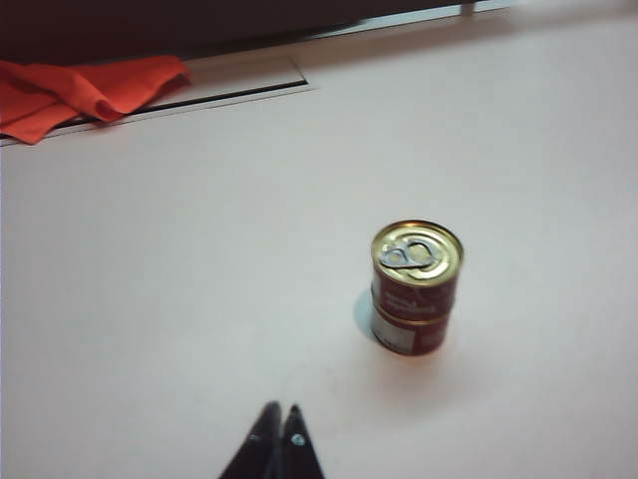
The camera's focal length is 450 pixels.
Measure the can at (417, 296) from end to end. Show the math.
Actual size: about 8.8 cm
Endpoints: (417, 220), (417, 354)
Size in pixels = 354 - 220 = 134 px
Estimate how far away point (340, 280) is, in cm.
34.9
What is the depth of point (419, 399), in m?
0.277
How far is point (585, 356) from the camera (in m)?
0.294
